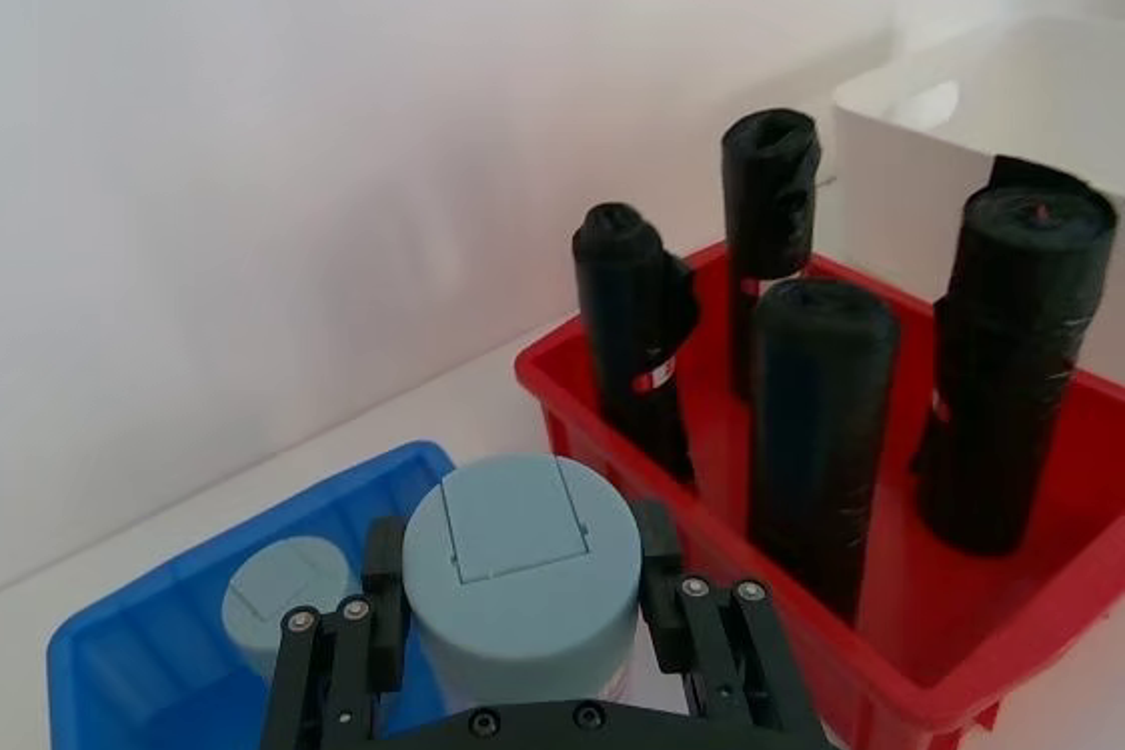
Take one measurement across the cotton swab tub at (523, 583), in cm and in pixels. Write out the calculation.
Actual size ≈ 4.9 cm
Edges: (405, 588), (638, 567)
Size in the image = sqrt((638 - 405)^2 + (588 - 567)^2) = 234 px
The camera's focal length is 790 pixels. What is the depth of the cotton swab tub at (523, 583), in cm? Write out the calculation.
Distance from the camera = focal length * actual size / size in the image = 790 * 4.9 / 234 = 16.5 cm
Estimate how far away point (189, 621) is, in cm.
33.2
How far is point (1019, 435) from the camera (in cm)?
29.9
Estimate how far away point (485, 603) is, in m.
0.16
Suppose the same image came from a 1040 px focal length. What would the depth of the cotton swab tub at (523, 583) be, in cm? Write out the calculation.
Distance from the camera = focal length * actual size / size in the image = 1040 * 4.9 / 234 = 21.8 cm
